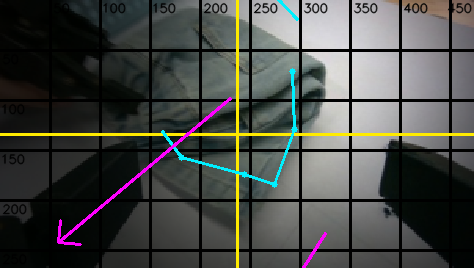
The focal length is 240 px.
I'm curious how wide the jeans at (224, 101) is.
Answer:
7.0 in.
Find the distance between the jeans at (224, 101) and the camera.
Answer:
7.1 in.
